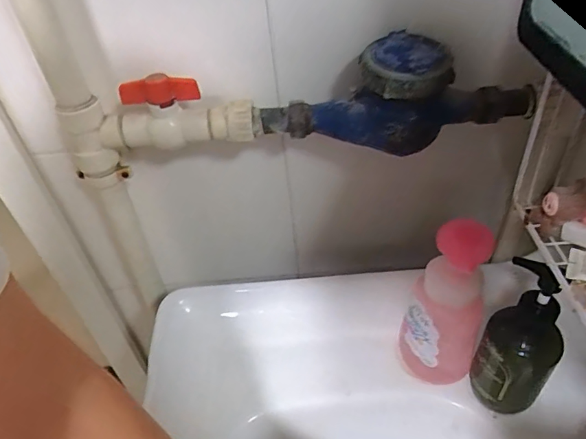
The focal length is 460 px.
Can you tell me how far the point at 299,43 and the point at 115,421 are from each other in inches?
21.36

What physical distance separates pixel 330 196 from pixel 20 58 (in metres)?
0.363

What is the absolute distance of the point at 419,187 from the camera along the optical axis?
1.740ft

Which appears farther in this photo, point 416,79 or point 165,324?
point 165,324

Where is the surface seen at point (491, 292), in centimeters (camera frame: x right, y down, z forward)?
(23.6, 8.6, 55.0)

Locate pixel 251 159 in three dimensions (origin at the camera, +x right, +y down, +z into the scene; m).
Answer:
(-0.051, -0.073, 0.562)

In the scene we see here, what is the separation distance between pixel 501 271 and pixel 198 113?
1.247ft

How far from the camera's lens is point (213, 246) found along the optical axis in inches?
26.91

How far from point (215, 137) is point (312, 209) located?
7.22 inches

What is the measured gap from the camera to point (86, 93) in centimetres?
44.7

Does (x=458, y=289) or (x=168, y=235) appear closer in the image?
(x=458, y=289)

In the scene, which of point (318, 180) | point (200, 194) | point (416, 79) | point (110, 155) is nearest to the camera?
point (416, 79)

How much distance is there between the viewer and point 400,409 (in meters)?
0.473

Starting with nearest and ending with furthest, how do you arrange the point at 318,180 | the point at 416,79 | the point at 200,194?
the point at 416,79 → the point at 318,180 → the point at 200,194

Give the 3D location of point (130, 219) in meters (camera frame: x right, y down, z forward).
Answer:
(-0.192, 0.000, 0.547)

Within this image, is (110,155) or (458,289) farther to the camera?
(110,155)

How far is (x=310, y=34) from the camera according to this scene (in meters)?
0.621

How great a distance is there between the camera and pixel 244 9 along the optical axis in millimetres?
480

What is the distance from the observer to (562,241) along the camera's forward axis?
355 mm

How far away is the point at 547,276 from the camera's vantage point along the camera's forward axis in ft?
1.154

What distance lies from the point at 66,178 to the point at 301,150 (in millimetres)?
291

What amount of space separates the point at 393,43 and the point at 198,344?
36.8cm

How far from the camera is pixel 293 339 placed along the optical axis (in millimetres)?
528
